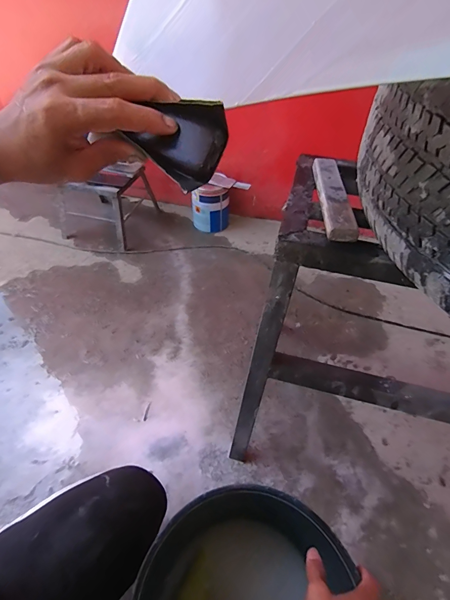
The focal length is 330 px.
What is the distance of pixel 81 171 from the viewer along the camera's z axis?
0.930 ft

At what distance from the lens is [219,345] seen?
1.084 meters

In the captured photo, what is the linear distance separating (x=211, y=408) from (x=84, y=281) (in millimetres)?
704

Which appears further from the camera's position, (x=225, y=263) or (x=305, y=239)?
(x=225, y=263)

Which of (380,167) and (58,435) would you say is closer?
(380,167)

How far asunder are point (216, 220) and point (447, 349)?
994mm

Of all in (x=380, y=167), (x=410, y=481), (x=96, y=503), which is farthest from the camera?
(x=410, y=481)

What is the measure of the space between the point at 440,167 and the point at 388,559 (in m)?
0.820

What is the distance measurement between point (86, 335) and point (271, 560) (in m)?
0.819

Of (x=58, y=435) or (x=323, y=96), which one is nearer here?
(x=58, y=435)

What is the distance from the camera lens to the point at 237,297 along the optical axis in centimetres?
123.7

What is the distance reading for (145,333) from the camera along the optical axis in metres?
1.107

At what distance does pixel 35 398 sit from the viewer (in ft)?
3.023

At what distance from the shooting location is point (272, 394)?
0.970 m

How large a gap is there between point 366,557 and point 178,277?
1.000 metres

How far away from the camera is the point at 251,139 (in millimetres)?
1322

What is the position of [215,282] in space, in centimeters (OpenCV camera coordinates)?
(-3.9, -7.0, 129.8)

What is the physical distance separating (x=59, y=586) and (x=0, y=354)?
0.780m

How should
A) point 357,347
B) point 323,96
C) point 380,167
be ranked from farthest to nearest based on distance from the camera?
point 323,96 → point 357,347 → point 380,167

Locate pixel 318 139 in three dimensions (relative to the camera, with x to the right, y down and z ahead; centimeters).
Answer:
(37.0, -63.7, 131.6)

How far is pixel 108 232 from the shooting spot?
1499 millimetres

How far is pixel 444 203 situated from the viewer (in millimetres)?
312

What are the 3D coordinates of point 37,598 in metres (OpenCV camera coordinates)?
(-0.239, 0.381, 0.424)
